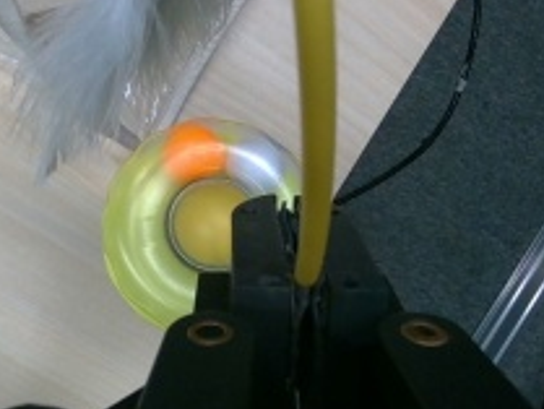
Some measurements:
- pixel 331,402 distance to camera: 3 in
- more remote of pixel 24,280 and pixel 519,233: pixel 519,233
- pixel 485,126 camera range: 46 in
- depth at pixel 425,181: 45 in
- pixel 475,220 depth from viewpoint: 46 in
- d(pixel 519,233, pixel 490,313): 7 in
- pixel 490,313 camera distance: 47 in
